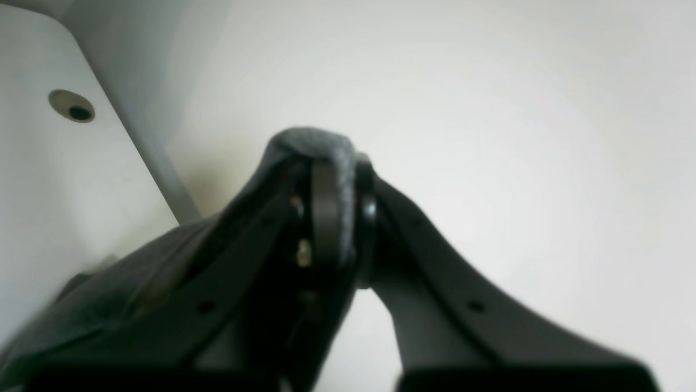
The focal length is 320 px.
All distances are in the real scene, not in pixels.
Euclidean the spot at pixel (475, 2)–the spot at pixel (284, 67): 33.2 cm
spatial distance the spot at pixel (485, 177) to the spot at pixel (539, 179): 8.1 cm
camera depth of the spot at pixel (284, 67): 58.6 cm
